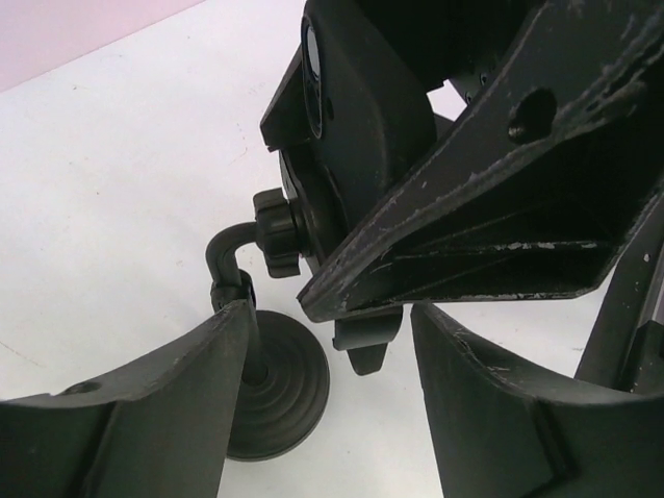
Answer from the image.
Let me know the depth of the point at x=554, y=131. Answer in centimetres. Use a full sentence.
The point at x=554, y=131 lies at roughly 7.1cm from the camera.
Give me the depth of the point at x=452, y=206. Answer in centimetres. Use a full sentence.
The point at x=452, y=206 sits 9.0cm from the camera.
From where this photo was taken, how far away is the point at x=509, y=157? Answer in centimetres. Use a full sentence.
The distance from the camera to the point at x=509, y=157 is 7.7cm.
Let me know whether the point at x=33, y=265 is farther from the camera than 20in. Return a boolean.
false
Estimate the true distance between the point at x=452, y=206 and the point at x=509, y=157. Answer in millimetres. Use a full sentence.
As the crow flies, the point at x=452, y=206 to the point at x=509, y=157 is 17mm.
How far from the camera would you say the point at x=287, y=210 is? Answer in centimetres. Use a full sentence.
Measured from the camera, the point at x=287, y=210 is 15.7cm away.
